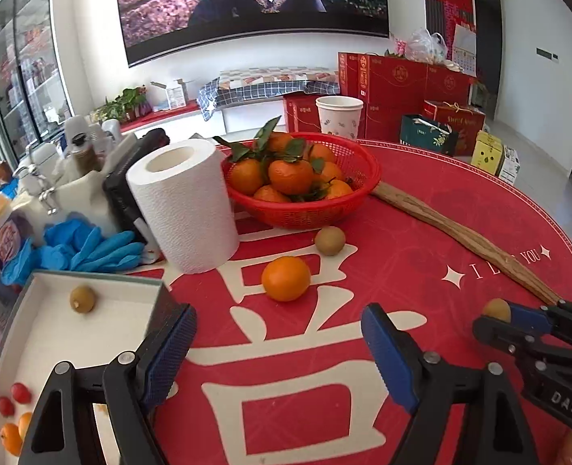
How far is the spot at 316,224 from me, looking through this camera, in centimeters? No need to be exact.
23 centimeters
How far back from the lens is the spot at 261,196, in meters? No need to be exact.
0.23 meters
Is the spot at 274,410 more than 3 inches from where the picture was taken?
yes
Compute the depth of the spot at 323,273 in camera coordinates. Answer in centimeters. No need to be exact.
21 centimeters
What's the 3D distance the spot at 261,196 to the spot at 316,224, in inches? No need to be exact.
2 inches
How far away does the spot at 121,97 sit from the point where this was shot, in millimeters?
1311 millimeters
